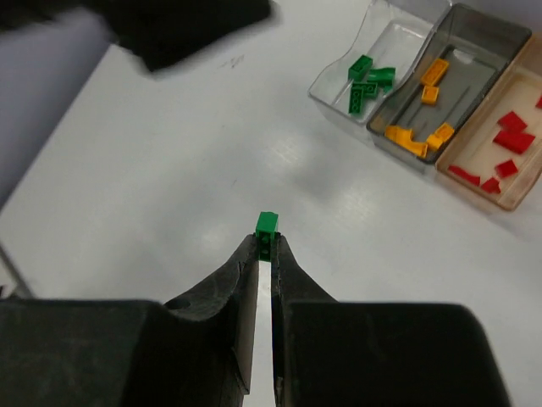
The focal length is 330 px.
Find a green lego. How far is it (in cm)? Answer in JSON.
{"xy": [360, 68], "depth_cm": 41.8}
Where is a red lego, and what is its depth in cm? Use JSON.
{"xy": [512, 123], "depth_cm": 35.6}
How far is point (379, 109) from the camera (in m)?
0.358
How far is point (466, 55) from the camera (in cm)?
39.1
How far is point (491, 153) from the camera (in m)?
0.368
